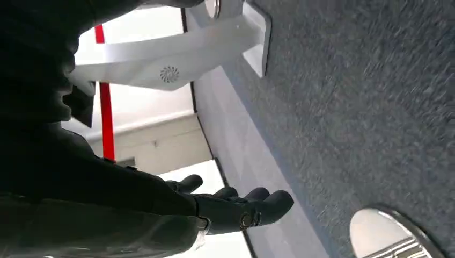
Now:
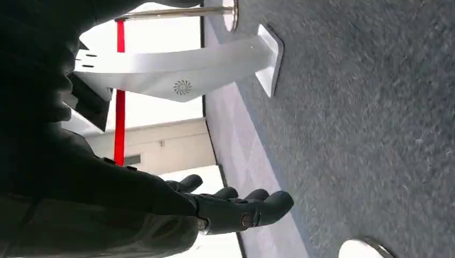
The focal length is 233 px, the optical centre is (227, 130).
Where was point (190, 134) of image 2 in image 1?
[183, 131]
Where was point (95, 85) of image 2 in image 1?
[77, 79]
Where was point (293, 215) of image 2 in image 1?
[297, 195]
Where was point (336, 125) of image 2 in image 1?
[335, 92]
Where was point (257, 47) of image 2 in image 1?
[243, 25]
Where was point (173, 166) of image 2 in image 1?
[169, 166]
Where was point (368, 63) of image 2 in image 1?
[364, 18]
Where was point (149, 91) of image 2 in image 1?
[135, 81]
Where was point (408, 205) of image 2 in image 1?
[421, 162]
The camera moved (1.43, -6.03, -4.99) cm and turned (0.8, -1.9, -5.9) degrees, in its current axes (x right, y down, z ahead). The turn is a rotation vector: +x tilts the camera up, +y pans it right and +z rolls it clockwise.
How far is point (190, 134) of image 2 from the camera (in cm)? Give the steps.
Match in image 1: (183, 131)
Lens distortion: small
Without the rotation = (183, 131) rotated by (-0.8, 1.9, 5.9) degrees = (191, 130)
Shift in y = 130 - 134 = -4 px, too small to triangulate
Estimated depth ≈ 440.1 cm
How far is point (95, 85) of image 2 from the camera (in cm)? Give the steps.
Match in image 1: (77, 79)
Lens distortion: small
Without the rotation = (77, 79) rotated by (-0.8, 1.9, 5.9) degrees = (94, 69)
Shift in y = 69 - 85 = -16 px
Pixels from centre = 69 - 130 = -61 px
Depth = (focal length * move down - pixels from centre * move ahead) / shift = (233 * (-6.03) - (-61) * (-4.99)) / (-16) = (-1404.99 - 304.39) / (-16) = -1709.38 / (-16) = 106.8 cm
